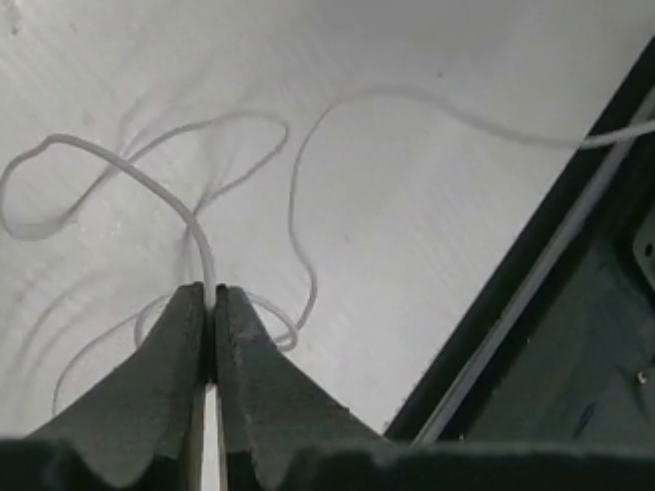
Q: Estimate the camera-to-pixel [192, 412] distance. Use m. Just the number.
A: 0.086
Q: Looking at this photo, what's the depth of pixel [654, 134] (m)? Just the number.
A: 0.399
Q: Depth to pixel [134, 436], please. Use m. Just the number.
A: 0.077
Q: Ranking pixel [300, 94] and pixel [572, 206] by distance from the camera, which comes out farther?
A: pixel [572, 206]
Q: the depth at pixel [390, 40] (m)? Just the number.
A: 0.288
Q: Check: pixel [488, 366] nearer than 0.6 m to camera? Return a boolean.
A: true
